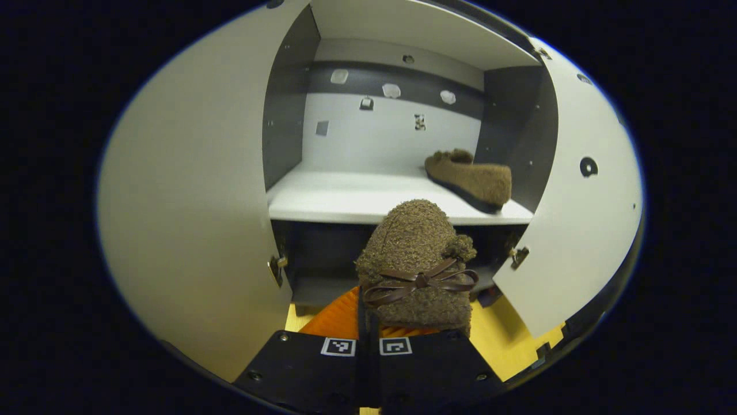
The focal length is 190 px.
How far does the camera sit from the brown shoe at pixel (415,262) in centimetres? approximately 12.3 cm
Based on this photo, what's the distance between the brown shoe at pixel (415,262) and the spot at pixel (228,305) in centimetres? approximately 16.4 cm
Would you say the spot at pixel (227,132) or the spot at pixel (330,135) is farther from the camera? the spot at pixel (330,135)
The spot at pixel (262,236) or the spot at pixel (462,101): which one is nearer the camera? the spot at pixel (262,236)
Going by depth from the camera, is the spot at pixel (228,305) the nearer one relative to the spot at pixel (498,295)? yes
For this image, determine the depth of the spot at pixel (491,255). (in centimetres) approximately 37.4 cm
